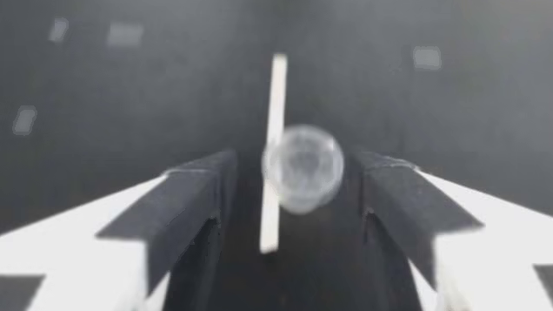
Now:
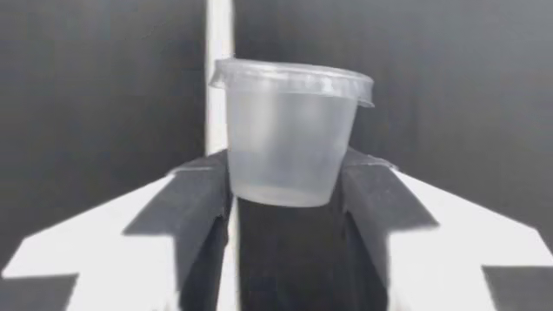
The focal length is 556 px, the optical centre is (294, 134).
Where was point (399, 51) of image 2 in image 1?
[394, 100]
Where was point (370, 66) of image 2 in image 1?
[375, 107]
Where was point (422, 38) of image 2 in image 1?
[409, 93]
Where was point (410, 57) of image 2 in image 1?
[401, 104]
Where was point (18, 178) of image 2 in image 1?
[143, 155]
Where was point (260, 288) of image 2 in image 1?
[296, 236]
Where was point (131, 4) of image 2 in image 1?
[223, 57]
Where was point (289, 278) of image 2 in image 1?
[315, 231]
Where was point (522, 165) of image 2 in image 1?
[470, 175]
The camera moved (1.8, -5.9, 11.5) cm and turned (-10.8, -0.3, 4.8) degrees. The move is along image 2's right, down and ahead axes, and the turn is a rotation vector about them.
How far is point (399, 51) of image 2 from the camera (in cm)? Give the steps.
Match in image 1: (394, 100)
Lens distortion: small
With the camera's turn undone = (394, 100) rotated by (10.8, 0.3, -4.8) degrees = (392, -16)
Disparity in y = -16 − 51 = -67 px
Pixels from centre = -16 − 134 = -150 px
Depth = (focal length × move down − pixels from centre × move ahead) / disparity = (556 × (-5.9) − (-150) × 11.5) / (-67) = (-3280.4 − (-1725)) / (-67) = -1555.4 / (-67) = 23.2 cm
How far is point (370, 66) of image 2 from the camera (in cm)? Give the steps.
Match in image 1: (375, 107)
Lens distortion: small
With the camera's turn undone = (375, 107) rotated by (10.8, 0.3, -4.8) degrees = (373, -7)
Disparity in y = -7 − 66 = -73 px
Pixels from centre = -7 − 134 = -141 px
Depth = (focal length × move down − pixels from centre × move ahead) / disparity = (556 × (-5.9) − (-141) × 11.5) / (-73) = (-3280.4 − (-1621.5)) / (-73) = -1658.9 / (-73) = 22.7 cm
